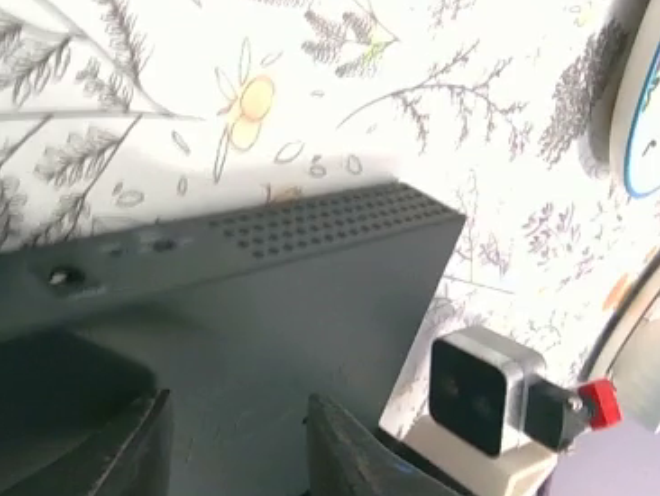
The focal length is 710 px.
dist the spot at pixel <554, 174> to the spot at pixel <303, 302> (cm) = 20
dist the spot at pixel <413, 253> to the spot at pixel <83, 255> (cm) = 10
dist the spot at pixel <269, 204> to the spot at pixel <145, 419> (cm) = 8
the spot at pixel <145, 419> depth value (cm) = 12
